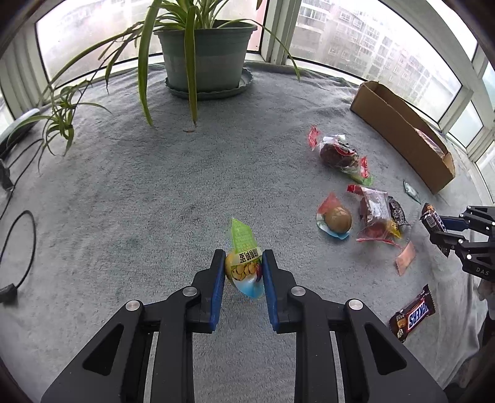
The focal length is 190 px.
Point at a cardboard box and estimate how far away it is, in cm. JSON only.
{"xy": [382, 109], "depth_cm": 23.8}
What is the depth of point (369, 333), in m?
0.049
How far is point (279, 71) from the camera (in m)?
0.333
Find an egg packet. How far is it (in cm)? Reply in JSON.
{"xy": [243, 262], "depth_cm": 10.9}
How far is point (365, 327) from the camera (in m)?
0.051
